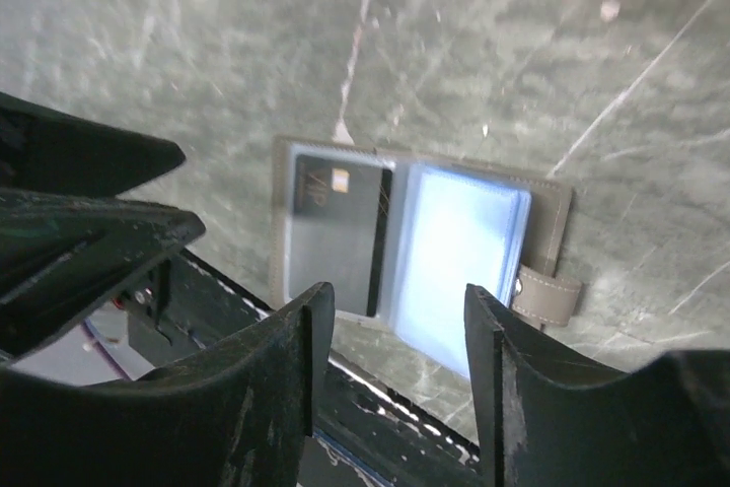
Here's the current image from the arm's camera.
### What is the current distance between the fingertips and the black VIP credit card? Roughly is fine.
around 0.10 m

